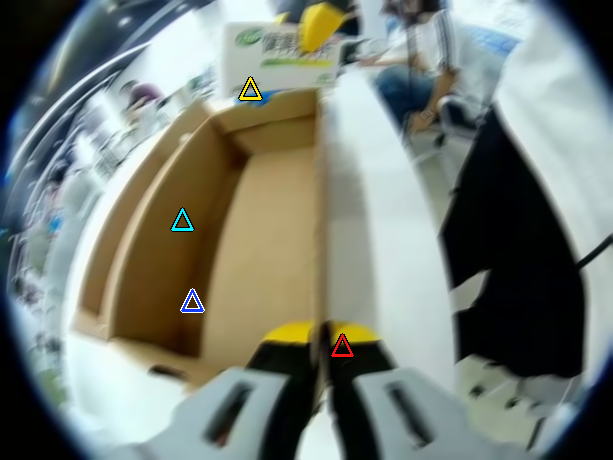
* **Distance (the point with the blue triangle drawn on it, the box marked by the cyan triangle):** 9 cm
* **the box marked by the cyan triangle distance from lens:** 18 cm
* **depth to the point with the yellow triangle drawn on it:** 12 cm
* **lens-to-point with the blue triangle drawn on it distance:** 18 cm
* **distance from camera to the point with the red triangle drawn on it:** 8 cm
